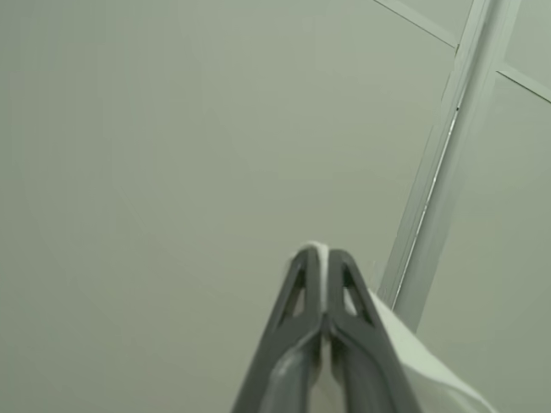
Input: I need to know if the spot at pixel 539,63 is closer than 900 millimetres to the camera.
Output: Yes.
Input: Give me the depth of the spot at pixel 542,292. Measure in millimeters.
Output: That's 469 millimetres.
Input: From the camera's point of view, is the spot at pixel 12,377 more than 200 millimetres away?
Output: Yes.
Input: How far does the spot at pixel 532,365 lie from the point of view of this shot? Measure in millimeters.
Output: The spot at pixel 532,365 sits about 462 millimetres away.
